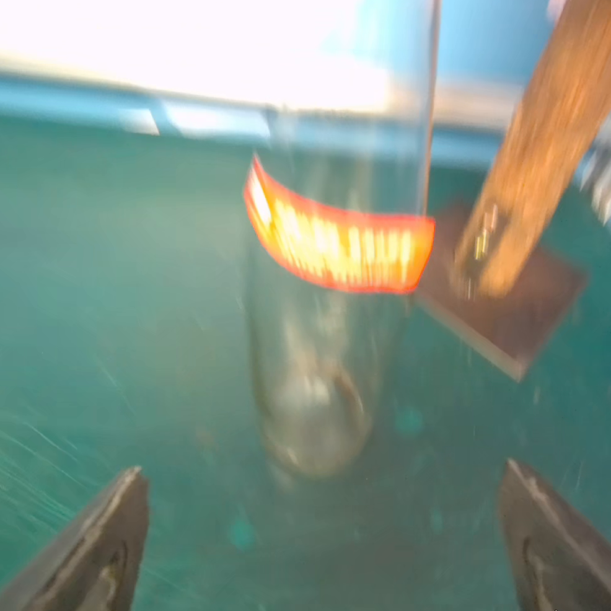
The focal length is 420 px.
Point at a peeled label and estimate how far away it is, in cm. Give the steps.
Pixel: (354, 252)
Opposite edges: (247, 207), (423, 268)
Size in pixels = √((423 - 247)² + (268 - 207)²) = 186 px
True size ≈ 7.6 cm
Depth = focal length × true size / size in pixels = 420 × 7.6 / 186 = 17.2 cm
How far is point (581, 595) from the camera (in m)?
0.07
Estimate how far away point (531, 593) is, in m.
0.08
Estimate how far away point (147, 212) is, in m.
0.43
